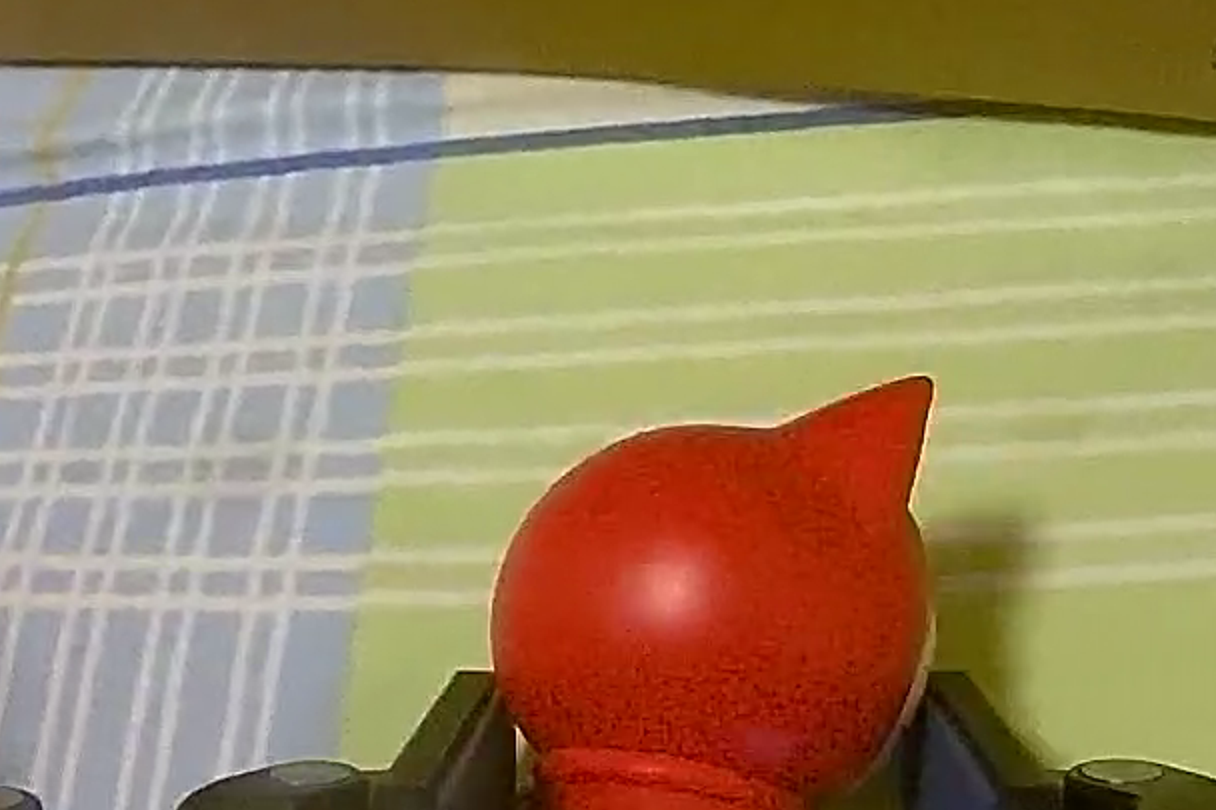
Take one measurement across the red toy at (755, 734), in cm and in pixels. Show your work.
Actual size ≈ 3.2 cm
Opposite edges: (525, 733), (893, 736)
Size in the image = √((893 - 525)² + (736 - 733)²) = 368 px
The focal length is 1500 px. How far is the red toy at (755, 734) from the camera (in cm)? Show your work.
Depth = focal length × actual size / size in the image = 1500 × 3.2 / 368 = 13.0 cm
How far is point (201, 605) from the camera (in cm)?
19.1
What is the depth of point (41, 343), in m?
0.220
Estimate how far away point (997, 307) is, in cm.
19.5
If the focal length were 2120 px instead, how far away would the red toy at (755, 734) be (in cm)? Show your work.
Depth = focal length × actual size / size in the image = 2120 × 3.2 / 368 = 18.4 cm
